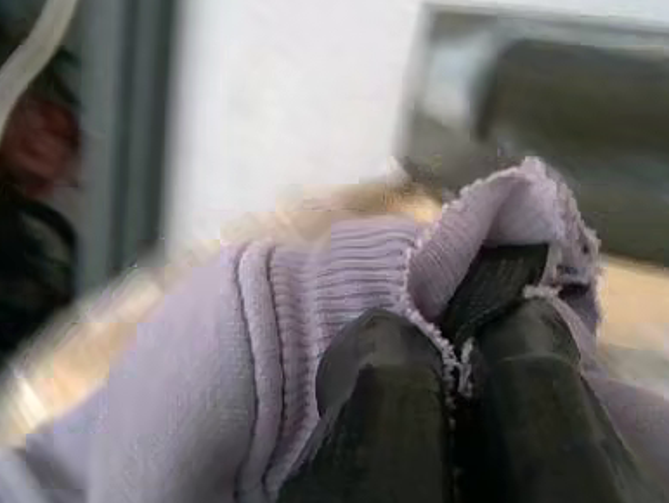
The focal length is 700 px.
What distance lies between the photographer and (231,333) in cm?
9.7

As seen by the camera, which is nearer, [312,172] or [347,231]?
[347,231]

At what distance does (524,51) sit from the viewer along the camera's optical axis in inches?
20.40

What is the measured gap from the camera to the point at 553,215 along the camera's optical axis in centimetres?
9.7

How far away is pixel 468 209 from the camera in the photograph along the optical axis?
0.10 metres

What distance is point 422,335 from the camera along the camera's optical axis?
0.272 ft

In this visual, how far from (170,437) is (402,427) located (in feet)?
0.14

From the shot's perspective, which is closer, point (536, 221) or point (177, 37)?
point (536, 221)

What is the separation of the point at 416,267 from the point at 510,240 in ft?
0.05

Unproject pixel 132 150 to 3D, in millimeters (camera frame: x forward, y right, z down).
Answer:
(834, -231, -116)

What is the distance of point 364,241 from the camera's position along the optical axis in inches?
3.92

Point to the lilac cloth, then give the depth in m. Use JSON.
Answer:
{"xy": [179, 469], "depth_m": 0.094}

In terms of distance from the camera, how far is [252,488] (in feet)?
0.31

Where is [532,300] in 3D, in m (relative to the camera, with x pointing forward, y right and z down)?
(0.086, 0.025, 0.006)

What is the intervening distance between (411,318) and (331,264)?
0.061 ft

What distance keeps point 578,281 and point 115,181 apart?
31.42 inches

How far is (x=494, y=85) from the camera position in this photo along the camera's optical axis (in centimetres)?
52.7

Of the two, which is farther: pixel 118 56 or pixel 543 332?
pixel 118 56
